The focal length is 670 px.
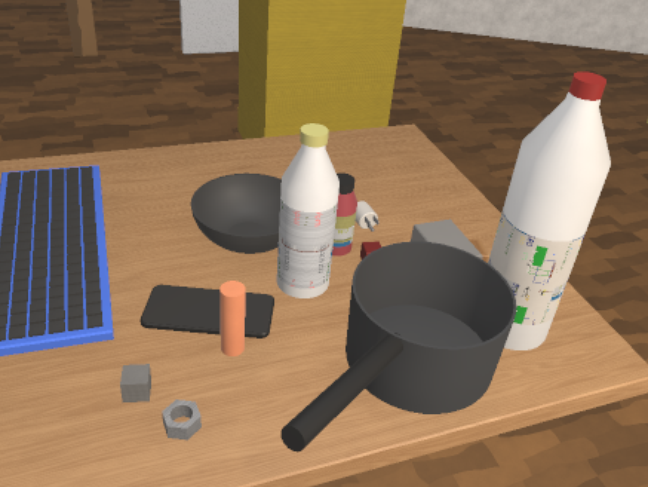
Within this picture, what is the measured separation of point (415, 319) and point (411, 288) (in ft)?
0.12

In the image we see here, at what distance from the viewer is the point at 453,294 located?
0.78 m

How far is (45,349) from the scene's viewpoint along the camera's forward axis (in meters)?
0.71

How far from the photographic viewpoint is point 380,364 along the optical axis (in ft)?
1.95

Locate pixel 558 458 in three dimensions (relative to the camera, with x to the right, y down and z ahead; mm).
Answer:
(522, 477, 1481)

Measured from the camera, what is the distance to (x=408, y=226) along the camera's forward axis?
3.115 feet

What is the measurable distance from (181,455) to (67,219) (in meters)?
0.39

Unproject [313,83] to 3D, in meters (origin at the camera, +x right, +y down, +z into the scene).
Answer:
(-0.033, -0.522, 2.192)

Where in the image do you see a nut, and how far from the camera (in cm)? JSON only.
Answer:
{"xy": [181, 412], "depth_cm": 64.9}

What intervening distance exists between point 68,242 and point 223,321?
26.1 cm

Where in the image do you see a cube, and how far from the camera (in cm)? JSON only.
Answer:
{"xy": [135, 383], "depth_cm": 64.9}

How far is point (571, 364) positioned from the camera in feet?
2.46

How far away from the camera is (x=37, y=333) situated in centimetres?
70.5

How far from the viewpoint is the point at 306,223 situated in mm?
742

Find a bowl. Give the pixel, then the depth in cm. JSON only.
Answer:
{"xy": [239, 211], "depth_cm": 92.7}

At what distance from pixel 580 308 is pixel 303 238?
1.196 feet

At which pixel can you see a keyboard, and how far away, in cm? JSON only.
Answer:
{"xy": [46, 265], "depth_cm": 79.4}

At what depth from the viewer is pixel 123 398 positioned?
0.66m
